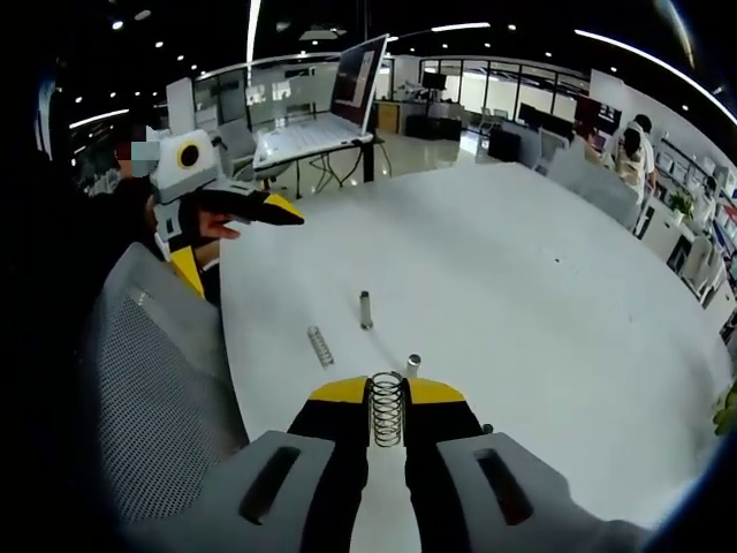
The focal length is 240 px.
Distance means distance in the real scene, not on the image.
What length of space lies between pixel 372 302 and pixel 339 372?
0.11 metres

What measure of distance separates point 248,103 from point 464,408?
5.73 meters

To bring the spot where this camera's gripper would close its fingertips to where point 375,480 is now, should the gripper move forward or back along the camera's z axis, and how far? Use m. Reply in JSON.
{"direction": "forward", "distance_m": 0.045}

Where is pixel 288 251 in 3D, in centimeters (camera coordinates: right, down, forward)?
(-16.4, -3.9, 42.6)

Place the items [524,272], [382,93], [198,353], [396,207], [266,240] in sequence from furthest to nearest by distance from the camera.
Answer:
[382,93] → [396,207] → [266,240] → [524,272] → [198,353]

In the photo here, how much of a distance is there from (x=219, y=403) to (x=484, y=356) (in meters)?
0.33

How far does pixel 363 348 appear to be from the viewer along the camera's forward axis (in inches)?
11.26

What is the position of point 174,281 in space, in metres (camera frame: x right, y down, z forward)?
(-0.280, 0.012, 0.250)

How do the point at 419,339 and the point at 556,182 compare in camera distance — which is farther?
the point at 556,182

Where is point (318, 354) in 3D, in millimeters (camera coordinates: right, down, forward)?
(-72, 98, 277)

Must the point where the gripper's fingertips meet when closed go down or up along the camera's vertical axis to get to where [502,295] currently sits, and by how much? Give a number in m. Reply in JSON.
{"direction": "up", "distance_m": 0.027}

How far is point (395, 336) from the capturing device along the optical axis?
298 mm

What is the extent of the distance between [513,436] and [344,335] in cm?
23.8

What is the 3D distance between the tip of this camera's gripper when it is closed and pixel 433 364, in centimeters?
16.2

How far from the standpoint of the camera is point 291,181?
8.586ft

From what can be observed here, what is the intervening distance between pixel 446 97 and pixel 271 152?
5.79m

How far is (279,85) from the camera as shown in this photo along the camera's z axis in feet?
12.02

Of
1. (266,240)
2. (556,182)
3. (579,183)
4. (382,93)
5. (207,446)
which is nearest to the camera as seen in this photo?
(207,446)

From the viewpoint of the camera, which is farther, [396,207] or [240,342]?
[396,207]

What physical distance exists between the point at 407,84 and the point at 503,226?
17.854 feet

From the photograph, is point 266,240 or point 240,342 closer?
point 240,342

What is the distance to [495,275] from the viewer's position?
0.38m

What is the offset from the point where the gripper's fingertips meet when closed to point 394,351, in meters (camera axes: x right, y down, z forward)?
(0.015, 0.032, 0.157)

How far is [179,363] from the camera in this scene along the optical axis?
0.20 m

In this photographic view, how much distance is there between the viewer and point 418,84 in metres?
4.06

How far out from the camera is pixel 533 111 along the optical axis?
3213 mm

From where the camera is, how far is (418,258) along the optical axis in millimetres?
412
